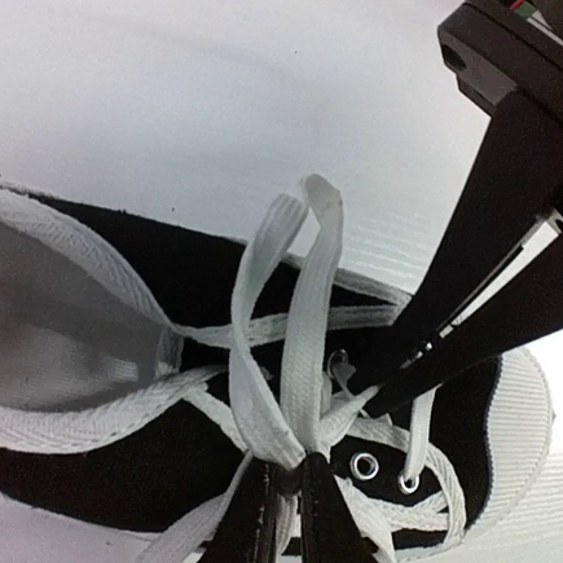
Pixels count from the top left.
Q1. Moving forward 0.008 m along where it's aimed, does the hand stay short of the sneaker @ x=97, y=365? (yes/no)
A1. yes

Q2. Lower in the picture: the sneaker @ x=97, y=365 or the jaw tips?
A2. the jaw tips

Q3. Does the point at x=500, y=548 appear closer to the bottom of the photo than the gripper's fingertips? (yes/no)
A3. yes

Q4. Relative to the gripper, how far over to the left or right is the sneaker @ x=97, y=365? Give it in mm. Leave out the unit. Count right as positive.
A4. -50

